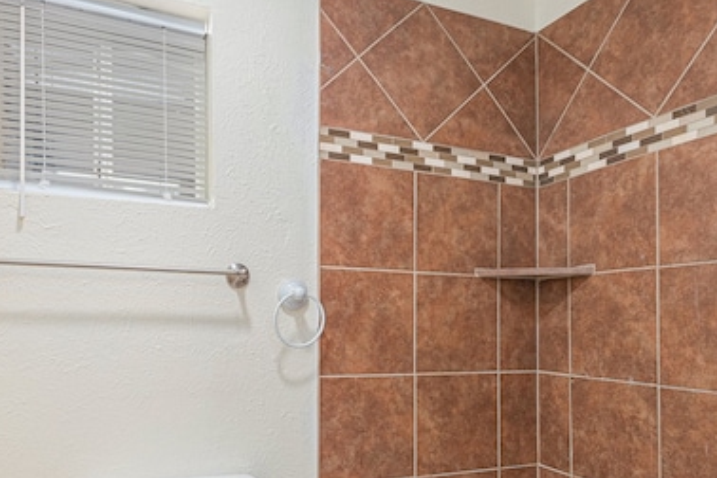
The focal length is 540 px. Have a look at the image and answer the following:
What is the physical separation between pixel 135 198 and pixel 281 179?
1.33ft

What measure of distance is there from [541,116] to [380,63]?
2.11ft

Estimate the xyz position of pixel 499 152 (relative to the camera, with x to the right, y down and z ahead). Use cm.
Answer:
(49, -29, 193)

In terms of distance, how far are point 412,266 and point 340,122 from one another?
49cm

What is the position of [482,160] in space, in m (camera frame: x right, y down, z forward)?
(0.42, -0.26, 1.89)

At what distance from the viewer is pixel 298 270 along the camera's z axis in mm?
1574

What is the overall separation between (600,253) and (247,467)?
1.25 m

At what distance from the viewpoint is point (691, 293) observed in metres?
1.44

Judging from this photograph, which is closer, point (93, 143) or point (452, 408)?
point (93, 143)

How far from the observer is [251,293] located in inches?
59.4

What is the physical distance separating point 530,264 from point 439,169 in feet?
1.61

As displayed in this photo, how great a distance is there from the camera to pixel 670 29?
1585 millimetres

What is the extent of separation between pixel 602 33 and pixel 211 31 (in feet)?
3.93

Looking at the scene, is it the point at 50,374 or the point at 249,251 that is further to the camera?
the point at 249,251

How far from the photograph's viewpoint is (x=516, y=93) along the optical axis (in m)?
2.00

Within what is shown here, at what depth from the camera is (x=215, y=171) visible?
59.4 inches

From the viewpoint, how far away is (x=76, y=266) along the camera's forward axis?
1273mm

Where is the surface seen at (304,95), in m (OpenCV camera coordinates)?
(-0.16, -0.42, 1.65)

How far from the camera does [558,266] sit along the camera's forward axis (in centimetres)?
186

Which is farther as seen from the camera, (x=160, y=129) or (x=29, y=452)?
(x=160, y=129)

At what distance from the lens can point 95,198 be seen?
1369 millimetres
